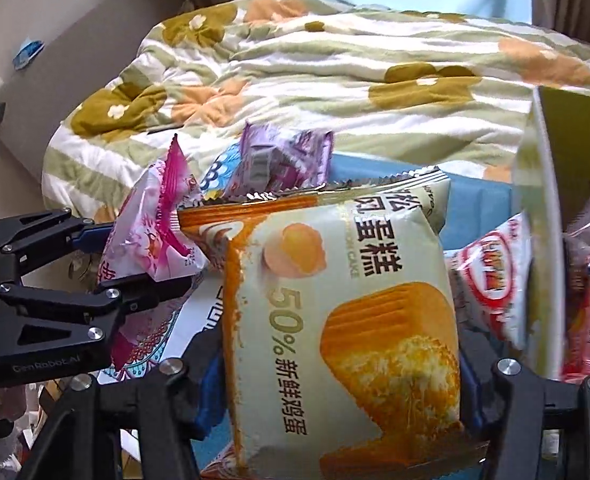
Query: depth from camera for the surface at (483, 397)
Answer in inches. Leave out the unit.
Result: 2.5
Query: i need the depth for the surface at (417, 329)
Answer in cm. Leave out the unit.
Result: 7.6
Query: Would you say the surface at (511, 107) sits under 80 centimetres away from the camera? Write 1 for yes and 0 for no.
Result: 1
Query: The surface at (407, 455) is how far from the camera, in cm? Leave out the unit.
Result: 7.1
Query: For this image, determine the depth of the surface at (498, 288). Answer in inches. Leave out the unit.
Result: 7.2
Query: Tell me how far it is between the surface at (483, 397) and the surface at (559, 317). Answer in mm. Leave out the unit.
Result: 111
